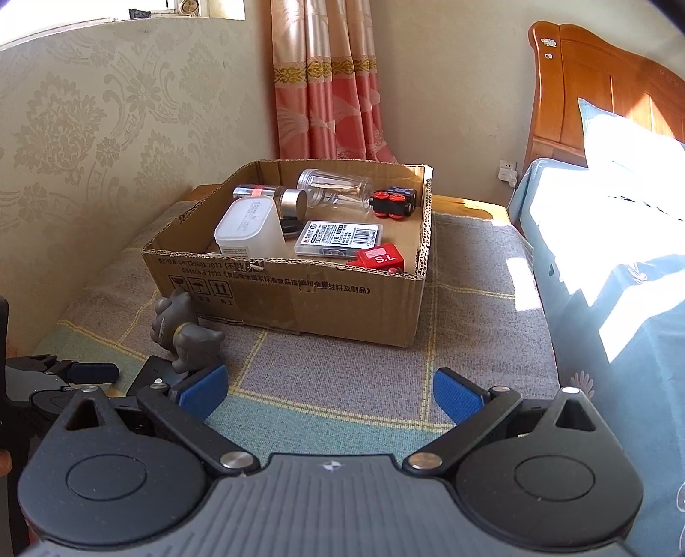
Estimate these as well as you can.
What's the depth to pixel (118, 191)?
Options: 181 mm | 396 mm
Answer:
396 mm
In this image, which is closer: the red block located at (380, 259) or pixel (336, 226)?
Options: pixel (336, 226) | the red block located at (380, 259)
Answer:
the red block located at (380, 259)
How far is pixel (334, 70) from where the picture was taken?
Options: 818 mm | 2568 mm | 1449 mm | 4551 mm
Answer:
818 mm
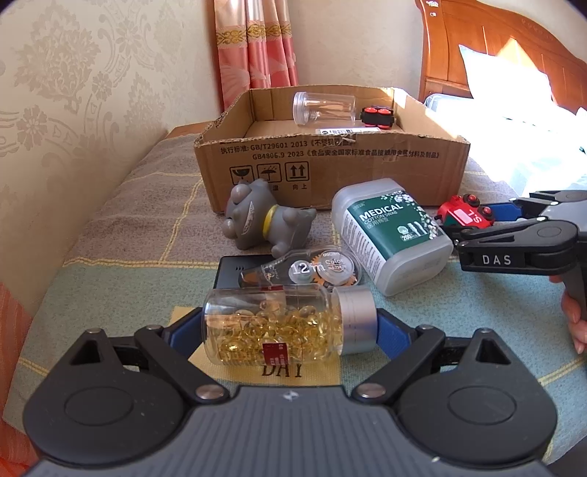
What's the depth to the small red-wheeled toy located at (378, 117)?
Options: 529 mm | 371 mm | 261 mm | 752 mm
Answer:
371 mm
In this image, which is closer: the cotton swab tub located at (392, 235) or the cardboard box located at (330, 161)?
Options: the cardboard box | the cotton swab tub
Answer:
the cotton swab tub
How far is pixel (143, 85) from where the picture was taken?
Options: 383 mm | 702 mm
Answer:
383 mm
